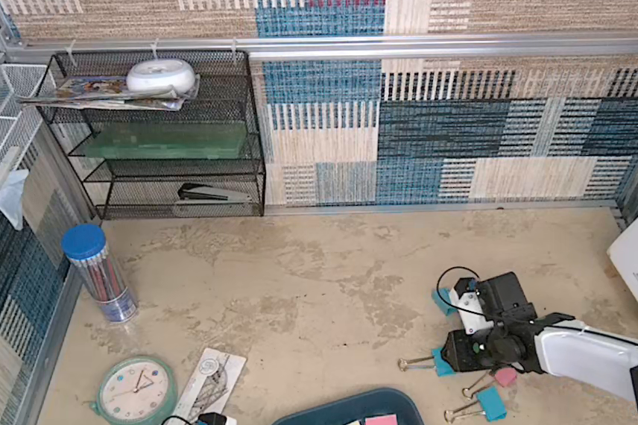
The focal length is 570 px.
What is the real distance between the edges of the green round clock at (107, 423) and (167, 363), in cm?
13.0
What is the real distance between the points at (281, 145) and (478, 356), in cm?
57.6
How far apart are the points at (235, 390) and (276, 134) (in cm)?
50.2
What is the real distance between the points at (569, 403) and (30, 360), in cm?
96.1
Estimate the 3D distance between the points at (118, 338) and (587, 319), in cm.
86.8
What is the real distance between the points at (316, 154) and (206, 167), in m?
0.23
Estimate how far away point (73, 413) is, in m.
0.95
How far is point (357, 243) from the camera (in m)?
1.17
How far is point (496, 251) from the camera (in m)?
1.17
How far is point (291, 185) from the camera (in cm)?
122.2
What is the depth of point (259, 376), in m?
0.98
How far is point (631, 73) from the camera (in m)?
1.03
